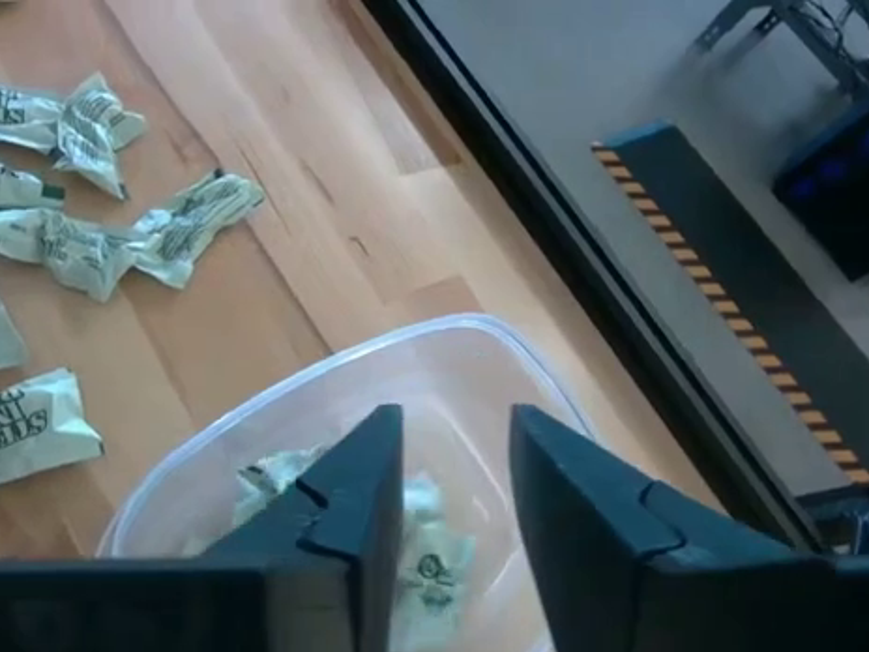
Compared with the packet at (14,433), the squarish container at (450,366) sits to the right in the photo.
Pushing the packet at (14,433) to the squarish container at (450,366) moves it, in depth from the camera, farther
